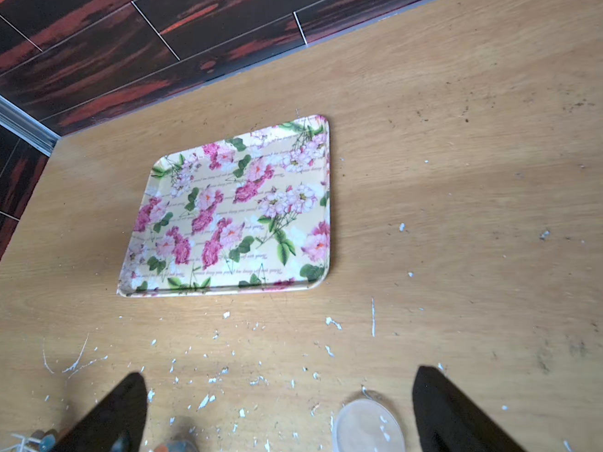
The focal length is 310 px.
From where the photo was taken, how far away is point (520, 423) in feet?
0.77

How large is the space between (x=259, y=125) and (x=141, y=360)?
32.9 centimetres

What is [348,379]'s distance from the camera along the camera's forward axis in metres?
0.28

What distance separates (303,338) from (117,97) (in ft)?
1.99

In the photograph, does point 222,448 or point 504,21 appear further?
point 504,21

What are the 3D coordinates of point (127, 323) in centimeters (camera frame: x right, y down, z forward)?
(-22.9, 11.9, 38.7)

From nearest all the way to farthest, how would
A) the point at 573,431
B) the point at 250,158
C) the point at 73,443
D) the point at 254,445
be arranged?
the point at 73,443 < the point at 573,431 < the point at 254,445 < the point at 250,158

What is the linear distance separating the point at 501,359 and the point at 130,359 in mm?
381

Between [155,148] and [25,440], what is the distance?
0.40 m

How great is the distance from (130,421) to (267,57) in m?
0.55

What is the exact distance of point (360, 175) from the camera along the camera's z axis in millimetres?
352

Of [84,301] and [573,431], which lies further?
[84,301]

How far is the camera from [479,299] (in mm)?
269

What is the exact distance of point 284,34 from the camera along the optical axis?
486mm

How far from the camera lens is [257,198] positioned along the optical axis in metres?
0.39

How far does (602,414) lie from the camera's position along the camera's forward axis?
8.76 inches

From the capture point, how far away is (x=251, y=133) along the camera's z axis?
0.42 m

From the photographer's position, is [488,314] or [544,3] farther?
[544,3]

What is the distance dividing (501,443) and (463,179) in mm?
276

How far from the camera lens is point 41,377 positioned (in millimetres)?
404

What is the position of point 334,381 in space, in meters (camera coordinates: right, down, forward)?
(0.027, 0.127, 0.281)

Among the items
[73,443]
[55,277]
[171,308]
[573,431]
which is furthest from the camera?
[55,277]

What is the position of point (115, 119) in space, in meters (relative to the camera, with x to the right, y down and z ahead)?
(-0.400, -0.212, 0.614)
